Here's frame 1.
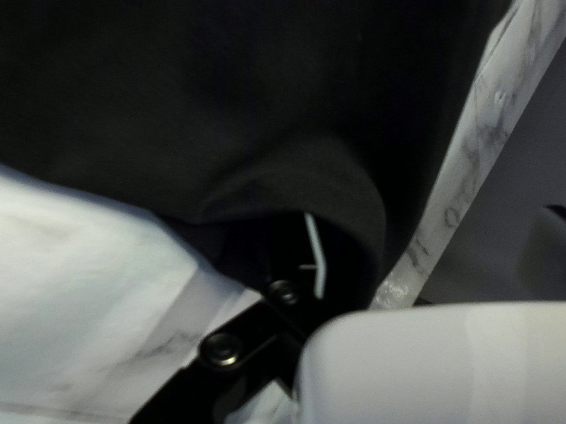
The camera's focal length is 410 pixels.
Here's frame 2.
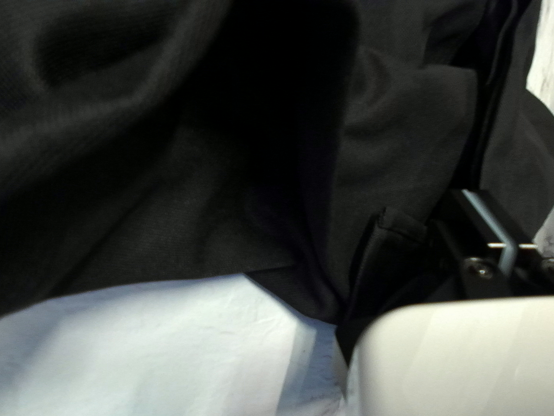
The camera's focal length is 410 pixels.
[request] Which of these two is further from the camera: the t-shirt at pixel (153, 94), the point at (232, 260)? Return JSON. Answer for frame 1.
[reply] {"result": "point at (232, 260)"}
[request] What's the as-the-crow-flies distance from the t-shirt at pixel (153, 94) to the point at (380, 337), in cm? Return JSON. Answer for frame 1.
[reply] {"result_cm": 8.9}
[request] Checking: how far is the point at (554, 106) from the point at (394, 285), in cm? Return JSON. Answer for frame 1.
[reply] {"result_cm": 31.1}
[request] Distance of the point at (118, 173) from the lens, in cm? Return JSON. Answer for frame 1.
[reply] {"result_cm": 11.8}
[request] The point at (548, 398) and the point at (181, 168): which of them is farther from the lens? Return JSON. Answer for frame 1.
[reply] {"result": "point at (181, 168)"}
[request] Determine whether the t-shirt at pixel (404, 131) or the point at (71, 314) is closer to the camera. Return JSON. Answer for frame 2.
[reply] {"result": "point at (71, 314)"}
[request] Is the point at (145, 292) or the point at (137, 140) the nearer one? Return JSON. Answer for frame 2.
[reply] {"result": "point at (137, 140)"}
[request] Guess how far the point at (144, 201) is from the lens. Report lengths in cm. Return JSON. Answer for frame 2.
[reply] {"result_cm": 9.7}
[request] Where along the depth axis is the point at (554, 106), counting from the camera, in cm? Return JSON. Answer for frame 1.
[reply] {"result_cm": 50.0}
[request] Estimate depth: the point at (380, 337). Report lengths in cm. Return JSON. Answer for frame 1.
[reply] {"result_cm": 7.6}
